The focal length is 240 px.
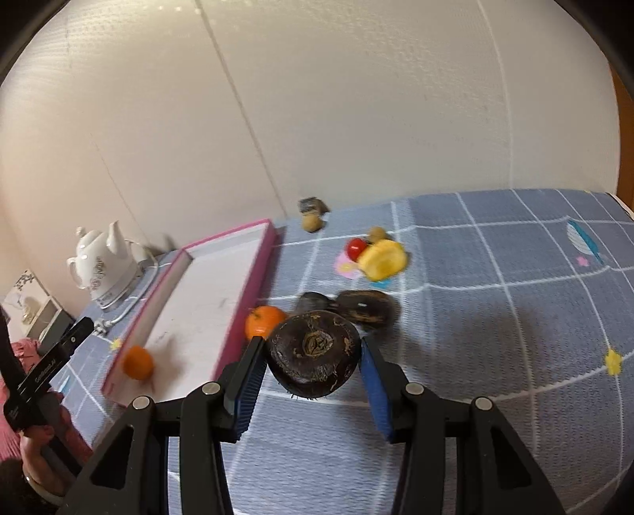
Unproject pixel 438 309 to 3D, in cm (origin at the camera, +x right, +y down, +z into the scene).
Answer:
(10.8, 2.8, 18.7)

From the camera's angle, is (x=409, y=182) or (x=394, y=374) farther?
(x=409, y=182)

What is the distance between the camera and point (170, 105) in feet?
0.966

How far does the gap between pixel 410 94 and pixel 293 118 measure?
171mm

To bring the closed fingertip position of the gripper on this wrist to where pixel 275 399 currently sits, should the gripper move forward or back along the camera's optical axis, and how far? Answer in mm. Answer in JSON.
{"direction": "forward", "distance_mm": 46}

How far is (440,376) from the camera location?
0.474 feet

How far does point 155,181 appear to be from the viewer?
1.336ft

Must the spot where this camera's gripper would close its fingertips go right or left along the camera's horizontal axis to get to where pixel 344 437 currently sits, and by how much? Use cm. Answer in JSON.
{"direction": "right", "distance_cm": 2.1}

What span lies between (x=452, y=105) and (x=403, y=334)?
1.025 feet

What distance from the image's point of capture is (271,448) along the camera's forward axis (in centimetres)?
14.3

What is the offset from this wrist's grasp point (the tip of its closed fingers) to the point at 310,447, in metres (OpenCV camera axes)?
(-0.002, 0.080, 0.008)

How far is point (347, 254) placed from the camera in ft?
0.865

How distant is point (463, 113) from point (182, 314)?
0.484 meters

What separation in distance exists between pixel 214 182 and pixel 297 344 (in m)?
0.389

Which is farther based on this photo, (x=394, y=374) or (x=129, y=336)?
(x=129, y=336)

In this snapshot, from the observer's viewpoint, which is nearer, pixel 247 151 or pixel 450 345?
pixel 450 345

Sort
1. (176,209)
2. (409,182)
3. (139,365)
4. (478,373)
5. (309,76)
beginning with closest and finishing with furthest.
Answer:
(478,373)
(139,365)
(309,76)
(409,182)
(176,209)

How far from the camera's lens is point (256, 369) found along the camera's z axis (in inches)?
3.75

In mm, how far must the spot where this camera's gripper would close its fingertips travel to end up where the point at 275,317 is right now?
77

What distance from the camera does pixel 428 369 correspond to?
0.500 feet

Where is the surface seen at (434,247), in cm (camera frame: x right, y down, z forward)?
(13.5, -3.2, 24.4)

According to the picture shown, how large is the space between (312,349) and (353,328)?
0.081 feet

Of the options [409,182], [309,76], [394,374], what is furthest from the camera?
[409,182]

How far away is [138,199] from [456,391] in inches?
25.48

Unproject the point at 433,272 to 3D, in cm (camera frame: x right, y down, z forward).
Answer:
(11.9, -0.4, 21.8)

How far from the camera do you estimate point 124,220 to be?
0.494 meters

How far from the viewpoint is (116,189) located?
1.406ft
